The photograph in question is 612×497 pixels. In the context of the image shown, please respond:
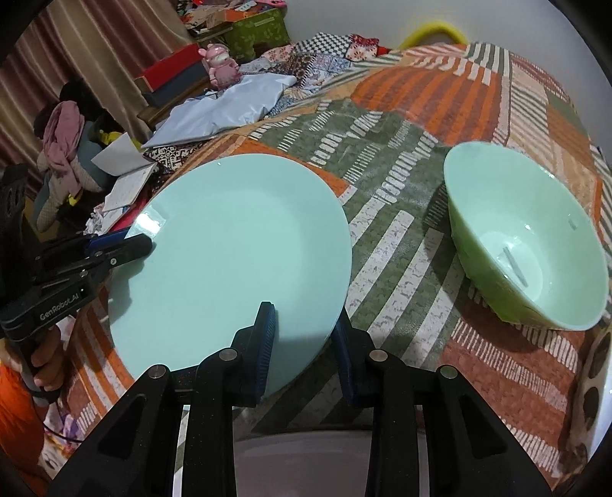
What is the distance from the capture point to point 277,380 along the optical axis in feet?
0.326

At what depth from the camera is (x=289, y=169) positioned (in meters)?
0.161

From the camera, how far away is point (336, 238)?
0.132 metres

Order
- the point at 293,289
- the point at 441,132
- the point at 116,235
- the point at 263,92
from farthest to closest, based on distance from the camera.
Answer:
the point at 263,92, the point at 441,132, the point at 116,235, the point at 293,289

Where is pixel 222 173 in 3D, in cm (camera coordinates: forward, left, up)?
(17.6, 6.1, 6.4)

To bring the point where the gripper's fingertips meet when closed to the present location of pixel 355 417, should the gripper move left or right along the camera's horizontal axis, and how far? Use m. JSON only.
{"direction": "right", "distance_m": 0.026}

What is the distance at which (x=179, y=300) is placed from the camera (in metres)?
0.139

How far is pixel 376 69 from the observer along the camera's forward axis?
264 mm

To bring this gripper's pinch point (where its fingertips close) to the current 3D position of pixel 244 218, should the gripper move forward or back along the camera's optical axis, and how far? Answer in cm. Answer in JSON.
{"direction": "forward", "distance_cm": 3.0}

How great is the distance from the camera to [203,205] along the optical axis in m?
0.173

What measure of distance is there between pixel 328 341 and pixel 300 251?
5.4 centimetres

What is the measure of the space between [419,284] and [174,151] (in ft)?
2.180

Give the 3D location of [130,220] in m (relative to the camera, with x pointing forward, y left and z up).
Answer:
(0.486, 0.428, 0.086)

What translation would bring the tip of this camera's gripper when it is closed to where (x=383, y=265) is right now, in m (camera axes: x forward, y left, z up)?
(0.004, -0.048, 0.030)

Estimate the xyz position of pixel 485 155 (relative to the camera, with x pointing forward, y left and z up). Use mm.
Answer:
(116, -130, 69)

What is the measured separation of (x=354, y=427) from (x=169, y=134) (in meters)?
0.749

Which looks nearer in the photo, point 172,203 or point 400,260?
point 400,260

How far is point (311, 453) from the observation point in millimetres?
71

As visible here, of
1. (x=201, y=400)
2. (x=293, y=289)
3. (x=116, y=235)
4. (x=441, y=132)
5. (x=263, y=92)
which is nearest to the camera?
(x=201, y=400)

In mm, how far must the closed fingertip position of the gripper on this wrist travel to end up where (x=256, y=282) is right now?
33

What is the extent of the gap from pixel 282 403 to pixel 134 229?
7.12 inches

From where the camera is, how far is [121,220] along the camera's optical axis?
491 millimetres

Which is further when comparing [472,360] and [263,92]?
[263,92]

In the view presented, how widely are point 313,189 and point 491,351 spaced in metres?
0.148

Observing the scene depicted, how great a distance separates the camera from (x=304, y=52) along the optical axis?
0.641 metres

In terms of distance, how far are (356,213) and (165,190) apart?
0.159 m
